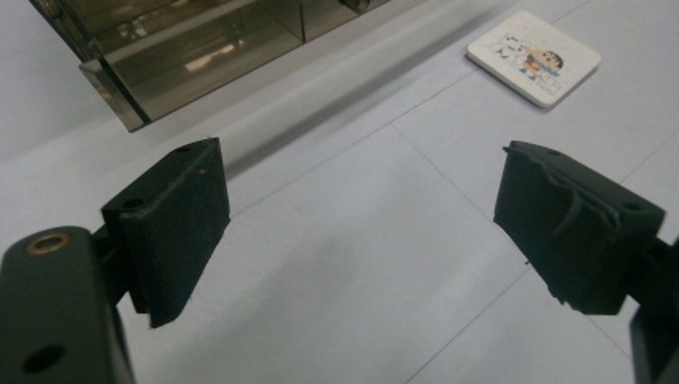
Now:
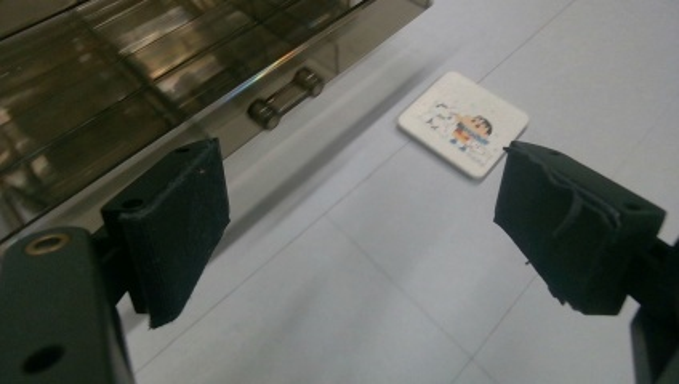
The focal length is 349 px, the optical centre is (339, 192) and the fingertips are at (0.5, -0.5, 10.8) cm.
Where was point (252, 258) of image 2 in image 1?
[316, 153]
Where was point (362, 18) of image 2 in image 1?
out of view
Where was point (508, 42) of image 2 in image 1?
out of view
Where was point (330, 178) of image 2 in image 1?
[398, 92]
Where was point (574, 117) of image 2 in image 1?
[649, 63]
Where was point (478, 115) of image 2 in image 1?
[549, 50]
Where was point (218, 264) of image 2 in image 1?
[282, 154]
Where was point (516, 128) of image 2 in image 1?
[588, 65]
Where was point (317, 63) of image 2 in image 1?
out of view
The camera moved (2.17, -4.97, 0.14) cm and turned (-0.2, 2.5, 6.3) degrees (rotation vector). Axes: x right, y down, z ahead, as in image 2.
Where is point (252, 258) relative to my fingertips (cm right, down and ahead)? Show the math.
Same point in image 1: (316, 153)
Lens distortion: small
Without the rotation = (316, 153) rotated by (0.2, -2.5, -6.3) degrees = (296, 155)
Parallax in y = 155 - 258 = -103 px
Pixels from centre = 155 - 192 = -37 px
Depth = (focal length * move down - pixels from centre * move ahead) / parallax = (349 * (-4.97) - (-37) * 0.14) / (-103) = (-1734.53 - (-5.18)) / (-103) = -1729.35 / (-103) = 16.8 cm
Right of the camera = (x - centre x) * depth / focal length = (252 - 339) * 16.8 / 349 = -4.2 cm
Down from the camera = (y - centre y) * depth / focal length = (258 - 192) * 16.8 / 349 = 3.2 cm
From the fingertips = (right, down, depth) - fingertips = (-4.2, 3.2, 16.8) - (0.5, -0.5, 10.8) = (-4.7, 3.7, 6.0) cm
Would closing now pinch that exact spot? no
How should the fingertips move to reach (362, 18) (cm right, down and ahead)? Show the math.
Same point in image 1: out of view, so can't triangulate
Estimated depth: about 16.4 cm
Right of the camera = (x - centre x) * depth / focal length = (362 - 339) * 16.4 / 349 = 1.1 cm
Down from the camera = (y - centre y) * depth / focal length = (18 - 192) * 16.4 / 349 = -8.2 cm
From the fingertips = (right, down, depth) - fingertips = (1.1, -8.2, 16.4) - (0.5, -0.5, 10.8) = (0.6, -7.7, 5.6) cm
Would closing now pinch that exact spot? no
